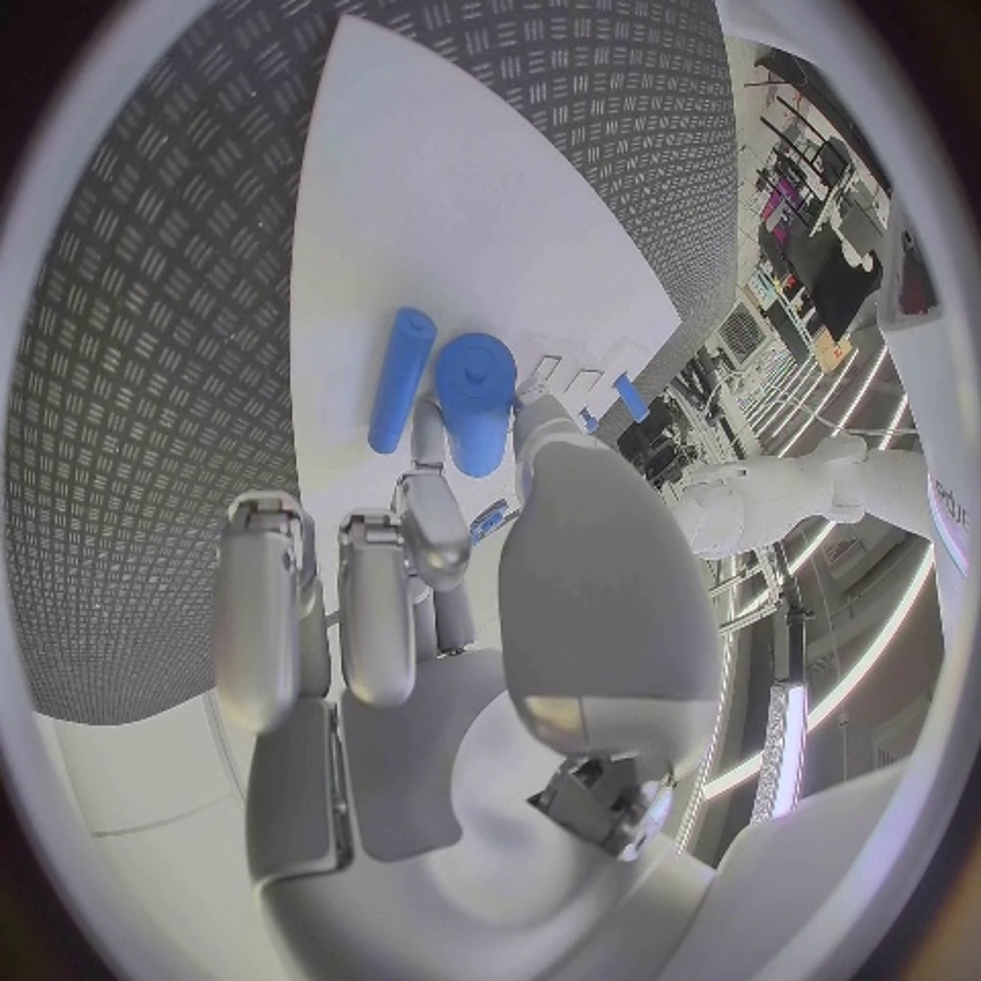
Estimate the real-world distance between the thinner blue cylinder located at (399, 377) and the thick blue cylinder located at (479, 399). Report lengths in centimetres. 3.3 cm
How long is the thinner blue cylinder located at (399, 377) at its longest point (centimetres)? 5.4 cm
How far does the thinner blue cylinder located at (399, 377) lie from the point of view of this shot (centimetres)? 9.6 cm
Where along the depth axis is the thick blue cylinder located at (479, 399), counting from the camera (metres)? 0.111 m
